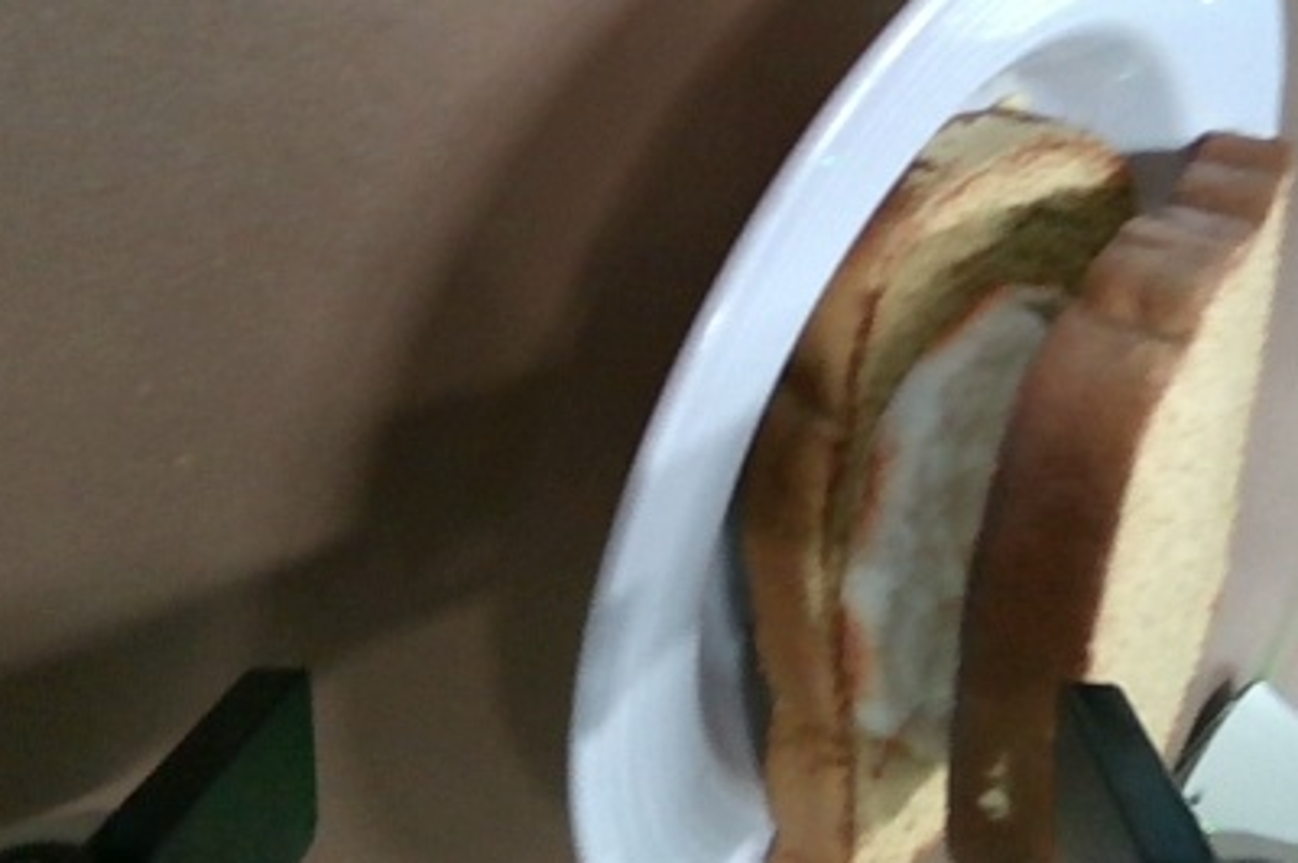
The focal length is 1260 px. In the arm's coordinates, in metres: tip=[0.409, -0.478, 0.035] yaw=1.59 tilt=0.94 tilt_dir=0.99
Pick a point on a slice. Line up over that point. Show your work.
Slice: pixel (1104, 536)
Spot straight below the gripper: (618, 696)
Error right in the image ≈ 0.056 m
Error up in the image ≈ 0.014 m
Image right, in the arm's axes = (cos(yaw), sin(yaw)) = (cos(1.59), sin(1.59)) = (-0.019, 1.000)
Image up, in the arm's axes = (-sin(yaw), cos(yaw)) = (-1.000, -0.019)
Move = error right * image right + error up * image up = 0.056 * (-0.019, 1.000) + 0.014 * (-1.000, -0.019) = (-0.015, 0.056) m
New position = tip + move = (0.409, -0.478) + (-0.015, 0.056) = (0.394, -0.422) m
Length of the move = sqrt((-0.015)^2 + 0.056^2) = 0.058 m
Lined up before moving (within 0.02 m)? 0.058 >= 0.02, so no
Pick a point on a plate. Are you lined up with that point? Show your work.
Plate: pixel (1121, 8)
Spot straight below the gripper: (618, 696)
Error right in the image ≈ 0.125 m
Error up in the image ≈ 0.062 m
Image right, in the arm's axes = (cos(yaw), sin(yaw)) = (cos(1.59), sin(1.59)) = (-0.019, 1.000)
Image up, in the arm's axes = (-sin(yaw), cos(yaw)) = (-1.000, -0.019)
Move = error right * image right + error up * image up = 0.125 * (-0.019, 1.000) + 0.062 * (-1.000, -0.019) = (-0.064, 0.124) m
New position = tip + move = (0.409, -0.478) + (-0.064, 0.124) = (0.345, -0.354) m
Length of the move = sqrt((-0.064)^2 + 0.124^2) = 0.140 m
Lined up (within 0.02 m)? 0.140 >= 0.02, so no
